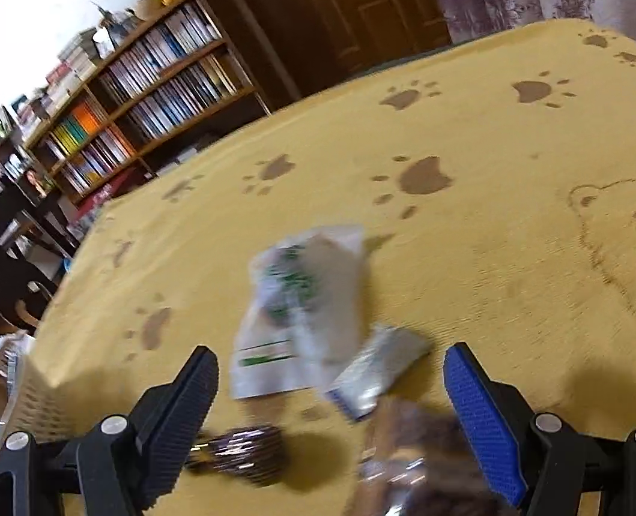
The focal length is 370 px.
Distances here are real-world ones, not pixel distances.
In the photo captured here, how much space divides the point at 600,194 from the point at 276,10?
1.65 metres

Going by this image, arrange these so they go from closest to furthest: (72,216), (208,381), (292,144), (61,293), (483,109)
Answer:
(208,381)
(483,109)
(292,144)
(61,293)
(72,216)

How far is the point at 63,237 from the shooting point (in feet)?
2.61

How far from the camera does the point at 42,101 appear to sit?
1.55 meters

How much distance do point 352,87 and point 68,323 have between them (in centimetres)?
45.2

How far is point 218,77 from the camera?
1476mm

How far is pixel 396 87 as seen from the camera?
0.37m

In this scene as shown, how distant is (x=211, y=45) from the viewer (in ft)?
4.35

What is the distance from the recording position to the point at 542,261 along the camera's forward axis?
16.6cm

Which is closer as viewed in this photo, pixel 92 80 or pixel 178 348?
pixel 178 348

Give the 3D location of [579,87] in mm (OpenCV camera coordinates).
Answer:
(223, -146, 233)

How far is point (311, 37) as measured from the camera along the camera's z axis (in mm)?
1459

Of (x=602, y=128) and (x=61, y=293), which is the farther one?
(x=61, y=293)

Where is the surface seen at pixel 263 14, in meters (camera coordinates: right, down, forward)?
(-0.254, -1.094, 1.395)

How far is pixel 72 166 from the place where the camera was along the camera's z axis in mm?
1964

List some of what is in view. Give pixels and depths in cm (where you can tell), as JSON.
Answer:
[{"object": "brown clear-wrapped packet", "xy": [424, 480]}, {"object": "dark wrapped candy", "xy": [244, 456], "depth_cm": 14.7}, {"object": "silver-blue packet", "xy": [376, 372], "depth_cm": 15.8}, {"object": "white-and-green packet", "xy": [298, 306], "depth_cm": 19.3}]

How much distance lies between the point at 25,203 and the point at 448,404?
1.00m

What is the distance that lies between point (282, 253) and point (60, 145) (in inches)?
96.15
